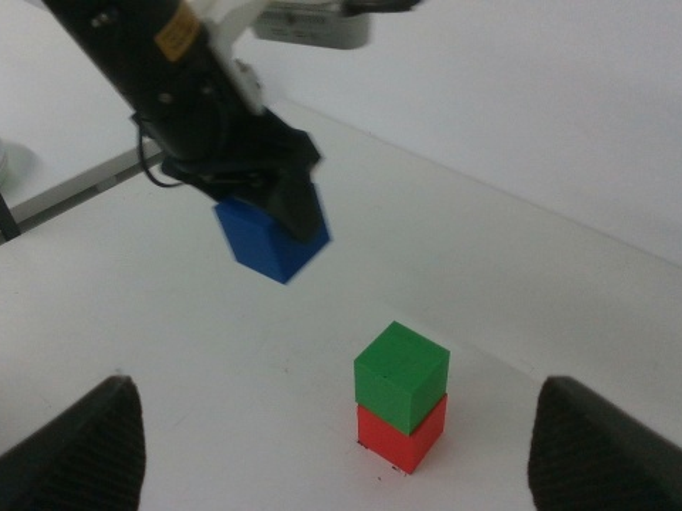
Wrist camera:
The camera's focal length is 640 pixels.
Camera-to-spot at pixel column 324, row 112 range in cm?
92.4 cm

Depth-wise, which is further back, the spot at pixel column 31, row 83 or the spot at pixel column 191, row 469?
the spot at pixel column 31, row 83

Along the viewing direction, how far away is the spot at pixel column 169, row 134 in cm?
32.5 cm

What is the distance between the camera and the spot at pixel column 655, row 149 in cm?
62.8 cm

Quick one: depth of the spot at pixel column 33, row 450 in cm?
8.5 cm

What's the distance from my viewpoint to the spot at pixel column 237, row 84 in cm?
31.8 cm

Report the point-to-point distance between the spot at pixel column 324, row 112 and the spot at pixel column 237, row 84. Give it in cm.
61.8 cm

